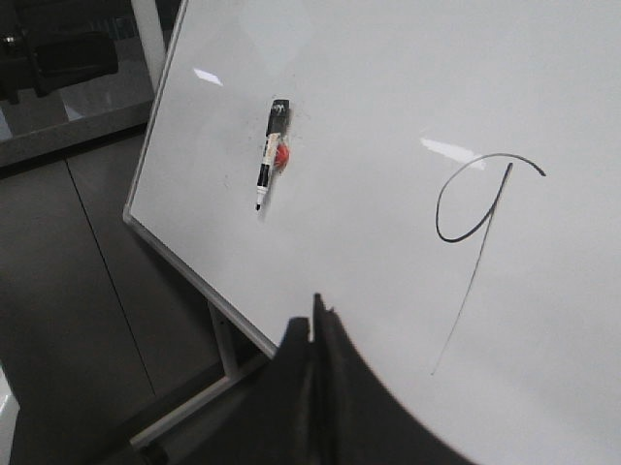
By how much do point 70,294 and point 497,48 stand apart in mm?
912

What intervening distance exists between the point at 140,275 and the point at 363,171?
726mm

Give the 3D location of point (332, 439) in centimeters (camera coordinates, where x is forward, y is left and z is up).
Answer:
(7.2, -0.4, -3.3)

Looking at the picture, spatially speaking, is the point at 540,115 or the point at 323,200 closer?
the point at 540,115

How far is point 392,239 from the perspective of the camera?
0.49 meters

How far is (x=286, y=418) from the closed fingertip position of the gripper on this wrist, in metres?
0.04

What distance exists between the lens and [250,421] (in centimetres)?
7.1

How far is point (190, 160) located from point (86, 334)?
532 millimetres

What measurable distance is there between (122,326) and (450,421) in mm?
873

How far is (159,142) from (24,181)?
24.2cm

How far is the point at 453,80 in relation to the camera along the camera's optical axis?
44.8 cm

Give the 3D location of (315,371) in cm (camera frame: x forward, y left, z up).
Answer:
(9.0, -0.2, -2.8)

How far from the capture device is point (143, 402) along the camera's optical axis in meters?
1.23

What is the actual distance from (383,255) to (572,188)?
0.18 metres

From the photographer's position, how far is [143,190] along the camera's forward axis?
0.88 metres

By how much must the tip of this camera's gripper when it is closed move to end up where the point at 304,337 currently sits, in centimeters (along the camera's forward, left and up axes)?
(-1.7, 0.4, 0.8)

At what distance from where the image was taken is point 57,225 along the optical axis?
91.1 cm

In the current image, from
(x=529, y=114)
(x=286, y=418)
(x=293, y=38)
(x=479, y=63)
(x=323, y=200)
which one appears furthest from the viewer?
(x=293, y=38)

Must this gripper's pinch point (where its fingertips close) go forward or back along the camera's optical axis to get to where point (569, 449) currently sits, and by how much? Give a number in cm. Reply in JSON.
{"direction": "forward", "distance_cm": 23.7}

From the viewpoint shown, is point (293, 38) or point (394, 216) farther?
point (293, 38)

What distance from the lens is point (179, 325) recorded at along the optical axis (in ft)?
3.94

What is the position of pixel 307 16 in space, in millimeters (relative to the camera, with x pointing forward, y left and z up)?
(596, 0, 254)

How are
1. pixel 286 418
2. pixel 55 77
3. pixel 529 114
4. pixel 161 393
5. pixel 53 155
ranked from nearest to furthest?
pixel 286 418
pixel 55 77
pixel 529 114
pixel 53 155
pixel 161 393

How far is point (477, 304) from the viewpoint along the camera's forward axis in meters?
0.41

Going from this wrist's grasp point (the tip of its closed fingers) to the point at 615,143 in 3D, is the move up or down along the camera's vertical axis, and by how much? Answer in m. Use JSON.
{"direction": "up", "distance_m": 0.089}

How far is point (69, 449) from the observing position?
45.38 inches

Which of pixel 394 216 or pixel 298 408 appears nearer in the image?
pixel 298 408
